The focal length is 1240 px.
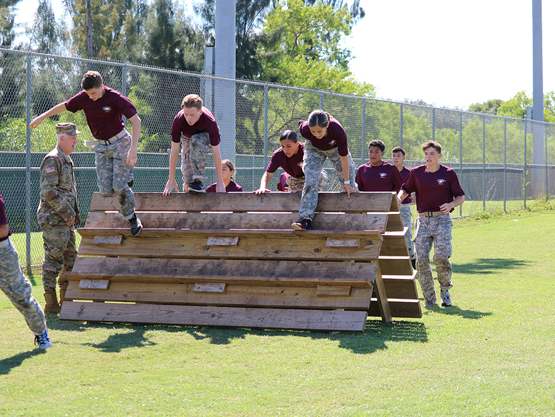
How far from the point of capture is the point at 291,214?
13666mm

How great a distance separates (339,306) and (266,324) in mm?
781

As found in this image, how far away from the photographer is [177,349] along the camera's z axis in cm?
1133

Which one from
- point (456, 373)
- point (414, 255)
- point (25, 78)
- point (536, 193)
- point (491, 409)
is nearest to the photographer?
point (491, 409)

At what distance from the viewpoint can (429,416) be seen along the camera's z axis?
778 cm

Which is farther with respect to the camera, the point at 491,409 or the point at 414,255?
the point at 414,255

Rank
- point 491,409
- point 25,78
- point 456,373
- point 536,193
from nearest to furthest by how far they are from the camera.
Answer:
point 491,409, point 456,373, point 25,78, point 536,193

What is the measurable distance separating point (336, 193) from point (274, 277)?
1415 millimetres

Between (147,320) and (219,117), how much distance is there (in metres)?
11.8

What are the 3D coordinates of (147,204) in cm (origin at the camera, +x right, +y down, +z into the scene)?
(-155, -4, 1480)

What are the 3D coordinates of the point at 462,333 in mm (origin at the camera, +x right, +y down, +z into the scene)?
(1827, 1230, 12222)

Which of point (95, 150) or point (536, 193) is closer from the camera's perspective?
point (95, 150)

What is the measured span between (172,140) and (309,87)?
65953 millimetres

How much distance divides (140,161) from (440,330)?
50.3ft

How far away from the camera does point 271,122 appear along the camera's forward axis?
30766 millimetres

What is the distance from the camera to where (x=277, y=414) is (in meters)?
7.88

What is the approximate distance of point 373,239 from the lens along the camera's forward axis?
1278cm

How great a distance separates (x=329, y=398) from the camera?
8.50 meters

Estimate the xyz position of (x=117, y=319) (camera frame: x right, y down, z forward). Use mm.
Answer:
(-1745, 1207, 13507)

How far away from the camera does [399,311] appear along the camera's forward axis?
44.4 ft

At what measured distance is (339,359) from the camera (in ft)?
34.3

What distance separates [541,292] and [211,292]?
5279mm

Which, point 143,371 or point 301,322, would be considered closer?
point 143,371
